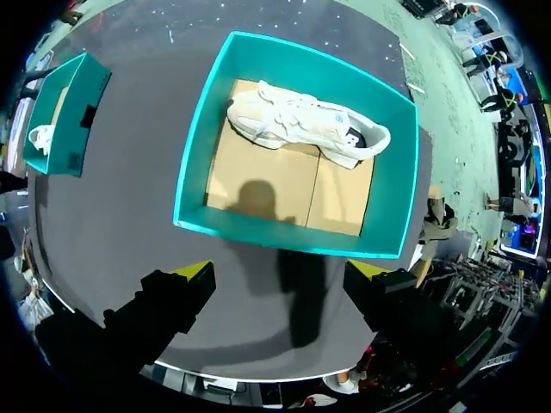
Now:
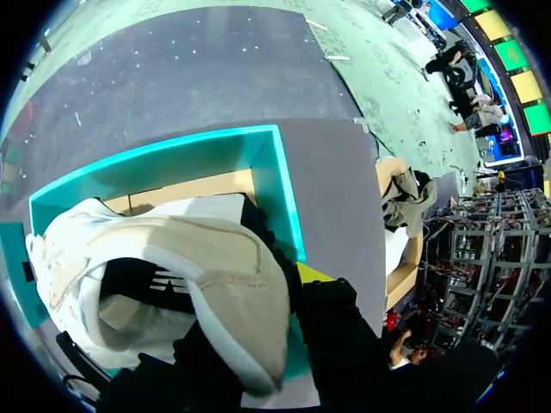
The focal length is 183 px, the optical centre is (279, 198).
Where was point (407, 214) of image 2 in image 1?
[428, 233]
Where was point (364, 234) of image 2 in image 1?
[415, 204]
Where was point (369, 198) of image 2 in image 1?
[424, 183]
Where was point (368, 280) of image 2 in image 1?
[407, 240]
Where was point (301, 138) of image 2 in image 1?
hidden
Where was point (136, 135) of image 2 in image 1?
hidden
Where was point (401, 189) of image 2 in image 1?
[431, 211]
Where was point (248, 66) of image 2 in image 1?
hidden
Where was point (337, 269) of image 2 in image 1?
hidden
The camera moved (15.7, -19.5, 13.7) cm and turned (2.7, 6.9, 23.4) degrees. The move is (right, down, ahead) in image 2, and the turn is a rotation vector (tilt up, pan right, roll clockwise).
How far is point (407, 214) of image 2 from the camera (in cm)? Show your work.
Match in image 1: (428, 233)
Lens distortion: too large to triangulate
Estimated depth ≈ 83.9 cm
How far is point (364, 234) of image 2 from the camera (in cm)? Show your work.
Match in image 1: (415, 204)
Lens distortion: too large to triangulate
Estimated depth ≈ 35.7 cm
